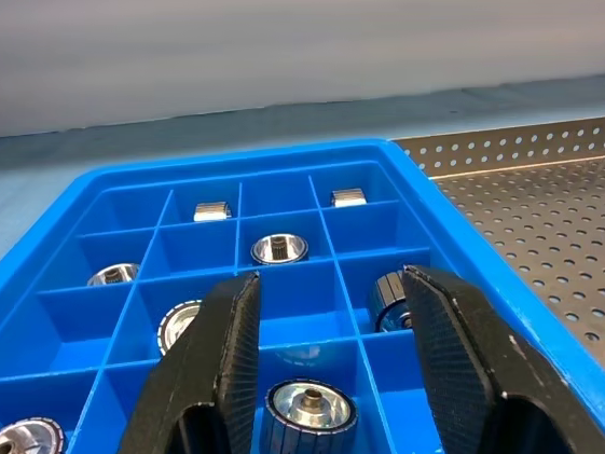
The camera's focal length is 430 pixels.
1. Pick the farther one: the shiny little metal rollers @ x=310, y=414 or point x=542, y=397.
the shiny little metal rollers @ x=310, y=414
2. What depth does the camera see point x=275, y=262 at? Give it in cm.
24.6 centimeters
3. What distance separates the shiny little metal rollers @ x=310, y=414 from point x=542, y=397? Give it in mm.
103 millimeters
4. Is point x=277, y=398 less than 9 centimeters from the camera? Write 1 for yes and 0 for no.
0
